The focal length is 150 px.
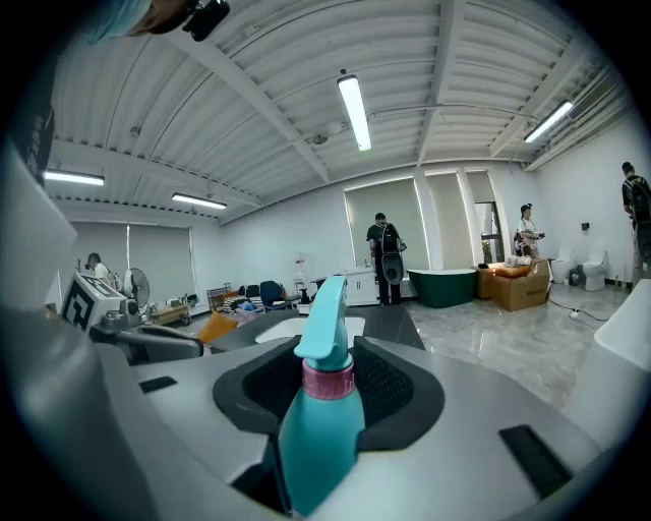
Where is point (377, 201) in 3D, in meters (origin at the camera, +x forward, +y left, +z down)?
(3.163, -1.107, -1.263)

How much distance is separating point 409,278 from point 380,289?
0.678 metres

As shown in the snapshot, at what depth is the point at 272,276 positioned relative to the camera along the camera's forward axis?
12.769 ft

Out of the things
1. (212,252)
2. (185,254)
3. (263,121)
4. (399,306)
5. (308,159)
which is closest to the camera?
(399,306)

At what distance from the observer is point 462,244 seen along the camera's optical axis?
2552 millimetres

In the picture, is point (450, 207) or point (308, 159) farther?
point (450, 207)

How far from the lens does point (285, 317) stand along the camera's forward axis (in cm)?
81.6

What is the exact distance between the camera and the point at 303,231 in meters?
3.592

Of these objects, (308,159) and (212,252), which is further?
(212,252)

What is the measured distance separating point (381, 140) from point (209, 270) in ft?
17.767

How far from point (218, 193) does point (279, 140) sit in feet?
5.817

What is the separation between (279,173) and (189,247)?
340.8cm

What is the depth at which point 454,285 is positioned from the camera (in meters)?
2.074

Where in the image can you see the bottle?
(323,408)

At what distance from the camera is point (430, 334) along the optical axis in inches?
61.02

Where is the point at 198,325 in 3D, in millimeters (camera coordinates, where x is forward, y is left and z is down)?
(2775, 2962, 1513)

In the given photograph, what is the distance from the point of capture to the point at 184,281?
3347 mm

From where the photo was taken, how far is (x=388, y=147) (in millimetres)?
2378
